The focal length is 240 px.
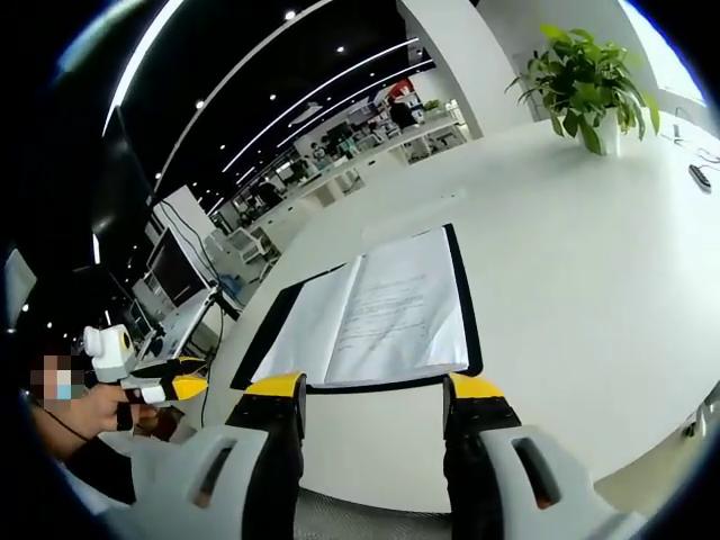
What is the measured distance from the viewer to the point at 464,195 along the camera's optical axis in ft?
1.719

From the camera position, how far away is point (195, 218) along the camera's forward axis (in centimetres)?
362.7

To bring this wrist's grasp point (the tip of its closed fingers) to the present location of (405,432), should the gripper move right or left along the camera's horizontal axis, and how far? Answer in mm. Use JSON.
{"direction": "right", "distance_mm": 32}

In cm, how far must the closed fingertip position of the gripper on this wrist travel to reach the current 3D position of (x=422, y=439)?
12.0

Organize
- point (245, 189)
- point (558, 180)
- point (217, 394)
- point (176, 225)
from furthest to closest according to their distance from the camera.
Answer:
1. point (245, 189)
2. point (176, 225)
3. point (217, 394)
4. point (558, 180)

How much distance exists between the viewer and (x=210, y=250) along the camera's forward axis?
11.125 feet

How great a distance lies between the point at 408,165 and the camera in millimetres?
1045

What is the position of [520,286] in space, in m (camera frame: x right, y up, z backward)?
(0.189, -0.014, -0.255)

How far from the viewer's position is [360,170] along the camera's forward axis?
2368 millimetres

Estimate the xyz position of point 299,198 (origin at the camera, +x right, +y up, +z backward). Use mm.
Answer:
(-843, 925, -2679)

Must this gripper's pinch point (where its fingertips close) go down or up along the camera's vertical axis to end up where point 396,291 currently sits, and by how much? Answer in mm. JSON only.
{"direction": "up", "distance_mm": 36}

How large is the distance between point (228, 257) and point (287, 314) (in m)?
3.481

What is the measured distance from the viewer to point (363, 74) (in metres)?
4.474

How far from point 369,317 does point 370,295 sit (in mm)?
51

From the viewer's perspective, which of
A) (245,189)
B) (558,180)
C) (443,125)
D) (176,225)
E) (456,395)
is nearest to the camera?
(456,395)

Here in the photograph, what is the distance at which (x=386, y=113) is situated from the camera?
425.6 centimetres

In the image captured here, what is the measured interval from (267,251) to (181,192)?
8.832 feet

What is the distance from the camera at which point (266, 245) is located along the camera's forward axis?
3187mm

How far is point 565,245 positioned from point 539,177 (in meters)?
0.267

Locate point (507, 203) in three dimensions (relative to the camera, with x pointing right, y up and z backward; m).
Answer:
(0.276, 0.144, -0.401)

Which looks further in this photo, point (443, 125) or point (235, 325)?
point (443, 125)

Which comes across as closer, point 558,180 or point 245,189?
point 558,180

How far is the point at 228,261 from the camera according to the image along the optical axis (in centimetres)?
336.6

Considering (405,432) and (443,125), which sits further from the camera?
(443,125)

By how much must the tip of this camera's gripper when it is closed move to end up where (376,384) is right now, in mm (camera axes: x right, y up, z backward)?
(4, -68, -136)

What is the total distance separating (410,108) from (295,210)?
3168mm

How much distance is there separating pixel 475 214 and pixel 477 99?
99.93 inches
